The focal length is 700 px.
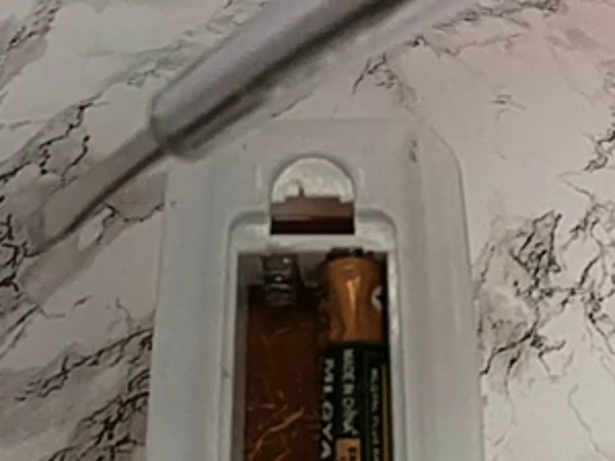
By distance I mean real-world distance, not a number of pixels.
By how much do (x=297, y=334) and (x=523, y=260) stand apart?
0.530 ft

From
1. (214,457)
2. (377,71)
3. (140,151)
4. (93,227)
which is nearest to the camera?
(214,457)

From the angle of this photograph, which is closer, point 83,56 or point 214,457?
point 214,457

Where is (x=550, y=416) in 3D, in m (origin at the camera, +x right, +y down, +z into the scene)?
(0.075, 0.057, 0.199)

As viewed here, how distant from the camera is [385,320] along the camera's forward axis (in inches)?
3.79

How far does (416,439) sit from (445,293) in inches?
0.87

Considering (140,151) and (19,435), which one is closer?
(19,435)

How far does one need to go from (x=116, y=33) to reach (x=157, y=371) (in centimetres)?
20.0

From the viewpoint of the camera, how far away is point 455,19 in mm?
341

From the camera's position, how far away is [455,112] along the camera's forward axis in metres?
0.286

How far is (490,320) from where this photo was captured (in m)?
0.218

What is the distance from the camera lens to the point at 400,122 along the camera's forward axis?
0.365 ft

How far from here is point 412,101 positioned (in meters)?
0.283

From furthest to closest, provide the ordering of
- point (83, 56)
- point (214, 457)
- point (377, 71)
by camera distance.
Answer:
point (377, 71)
point (83, 56)
point (214, 457)

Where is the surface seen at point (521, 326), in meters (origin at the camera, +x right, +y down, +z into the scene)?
(0.070, 0.031, 0.220)

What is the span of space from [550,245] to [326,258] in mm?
173

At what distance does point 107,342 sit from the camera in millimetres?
177

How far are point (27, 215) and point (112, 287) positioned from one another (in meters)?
0.036

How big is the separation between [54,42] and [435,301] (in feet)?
0.681

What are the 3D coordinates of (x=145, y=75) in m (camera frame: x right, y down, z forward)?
(-0.060, -0.058, 0.249)

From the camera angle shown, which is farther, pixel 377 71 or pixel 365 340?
pixel 377 71

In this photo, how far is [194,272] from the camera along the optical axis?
10.0 cm

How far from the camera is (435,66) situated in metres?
0.305
